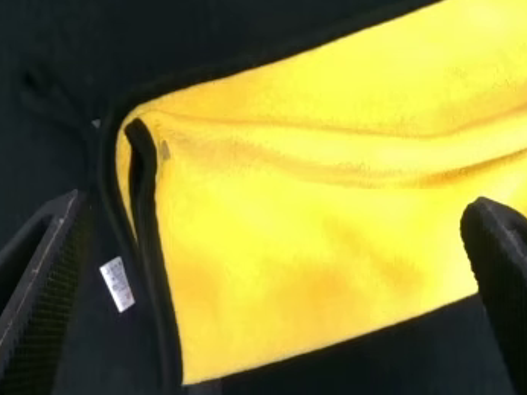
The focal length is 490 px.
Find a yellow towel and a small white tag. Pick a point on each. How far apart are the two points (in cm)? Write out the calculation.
Yellow towel: at (313, 162), depth ≈ 22.5 cm
Small white tag: at (113, 270), depth ≈ 23.8 cm
Gap in the image plane ≈ 10.6 cm
Depth gap = 23.8 − 22.5 = 1.3 cm
Distance = √(gap in the image plane² + depth gap²) = √(10.6² + 1.3²) = 10.7 cm
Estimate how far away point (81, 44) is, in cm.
24.0
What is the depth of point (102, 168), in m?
0.23
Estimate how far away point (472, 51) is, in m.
0.25
